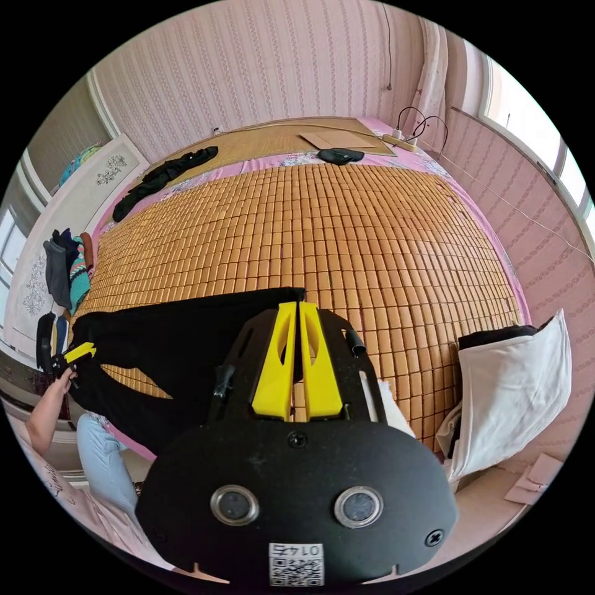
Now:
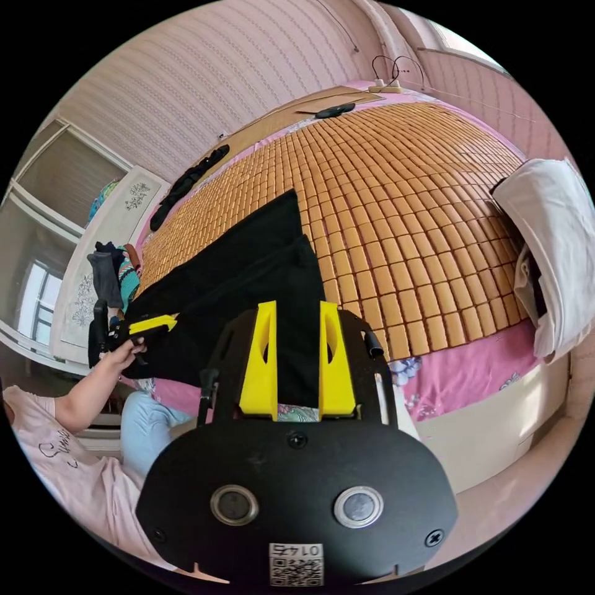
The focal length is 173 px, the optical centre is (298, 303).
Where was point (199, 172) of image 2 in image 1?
[178, 170]
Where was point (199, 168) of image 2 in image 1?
[179, 165]
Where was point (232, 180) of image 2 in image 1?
[206, 208]
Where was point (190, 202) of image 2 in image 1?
[157, 209]
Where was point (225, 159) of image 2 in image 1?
[208, 166]
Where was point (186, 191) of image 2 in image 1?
[158, 188]
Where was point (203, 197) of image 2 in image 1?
[172, 211]
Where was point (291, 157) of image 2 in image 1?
[277, 211]
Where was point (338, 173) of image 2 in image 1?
[321, 268]
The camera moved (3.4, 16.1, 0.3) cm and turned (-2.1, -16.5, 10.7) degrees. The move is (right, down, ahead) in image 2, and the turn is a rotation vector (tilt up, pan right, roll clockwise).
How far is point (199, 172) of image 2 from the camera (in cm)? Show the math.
Match in image 1: (178, 170)
Lens distortion: too large to triangulate
Estimated depth ~ 72.0 cm
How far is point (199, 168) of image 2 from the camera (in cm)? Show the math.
Match in image 1: (179, 165)
Lens distortion: too large to triangulate
Estimated depth ~ 71.7 cm
